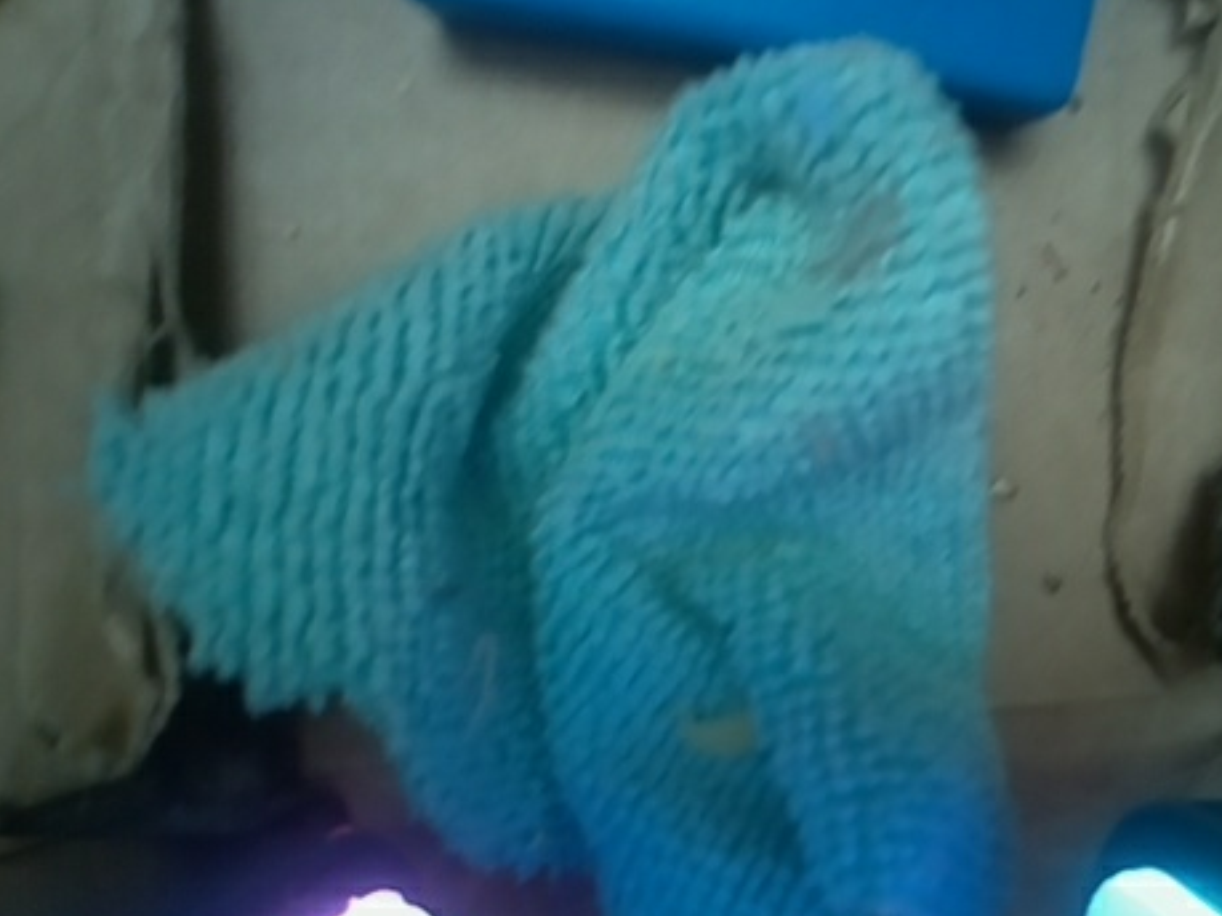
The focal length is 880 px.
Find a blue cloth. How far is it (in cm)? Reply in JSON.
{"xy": [603, 501], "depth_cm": 8.2}
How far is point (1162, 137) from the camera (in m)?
0.095
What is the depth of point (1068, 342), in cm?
10.1
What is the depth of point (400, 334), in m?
0.069
